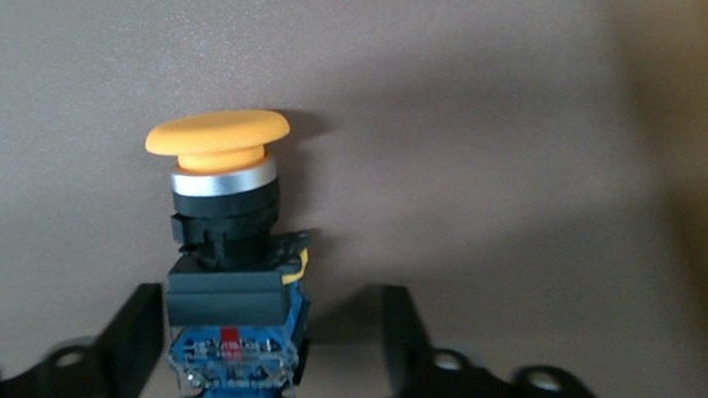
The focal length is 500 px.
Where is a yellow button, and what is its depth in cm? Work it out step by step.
Location: (225, 141)
Opposite edges: (152, 152), (288, 131)
Size in pixels = sqrt((288 - 152)^2 + (152 - 131)^2) = 138 px
True size: about 3.5 cm
Distance from the camera = focal length * true size / size in pixels = 500 * 3.5 / 138 = 12.7 cm
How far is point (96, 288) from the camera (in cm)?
17.0
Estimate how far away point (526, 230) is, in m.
0.148
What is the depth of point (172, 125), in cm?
13.2
